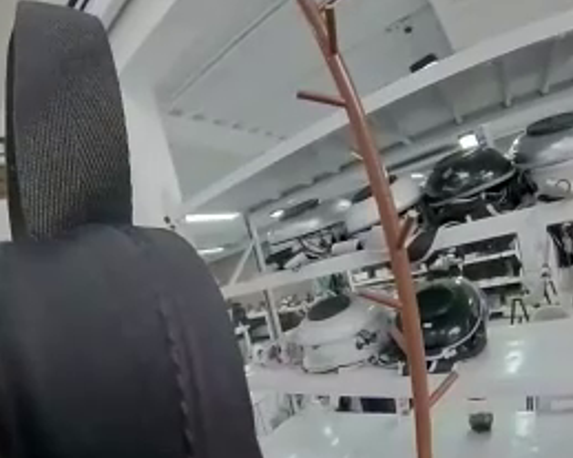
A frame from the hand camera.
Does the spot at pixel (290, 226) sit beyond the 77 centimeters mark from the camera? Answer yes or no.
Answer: Yes
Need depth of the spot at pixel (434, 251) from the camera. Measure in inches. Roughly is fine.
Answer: Estimated at 38 inches.
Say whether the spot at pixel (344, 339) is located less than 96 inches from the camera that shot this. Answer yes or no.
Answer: Yes
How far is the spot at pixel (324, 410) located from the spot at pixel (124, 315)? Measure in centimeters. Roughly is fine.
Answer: Close to 224 centimeters.
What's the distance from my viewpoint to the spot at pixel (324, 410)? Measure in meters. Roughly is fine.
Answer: I'd estimate 1.98 meters.
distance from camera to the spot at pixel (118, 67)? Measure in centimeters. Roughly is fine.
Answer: Roughly 161 centimeters.
